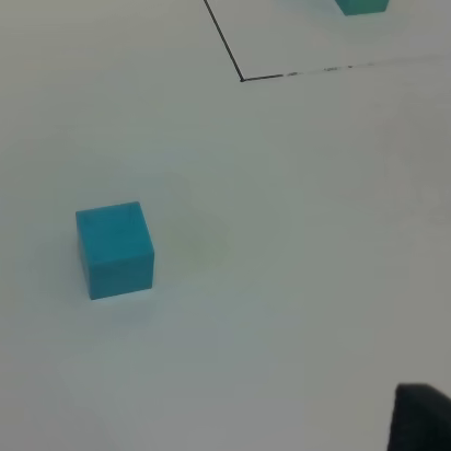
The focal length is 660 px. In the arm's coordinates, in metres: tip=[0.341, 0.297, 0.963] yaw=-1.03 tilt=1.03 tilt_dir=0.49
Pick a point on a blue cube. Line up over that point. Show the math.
Blue cube: at (115, 249)
Going straight down, the gripper lands: below the image
Gap right in the image ≈ -0.016 m
Gap up in the image ≈ 0.167 m
Image right, in the arm's axes = (cos(yaw), sin(yaw)) = (cos(-1.03), sin(-1.03)) = (0.515, -0.857)
Image up, in the arm's axes = (-sin(yaw), cos(yaw)) = (0.857, 0.515)
Move = gap right · image right + gap up · image up = -0.016 · (0.515, -0.857) + 0.167 · (0.857, 0.515) = (0.135, 0.100) m
New position = tip + move = (0.341, 0.297) + (0.135, 0.100) = (0.476, 0.397) m
Length of the move = √(0.135² + 0.100²) = 0.168 m
Lined up already (within 0.02 m)? 0.168 ≥ 0.02, so no
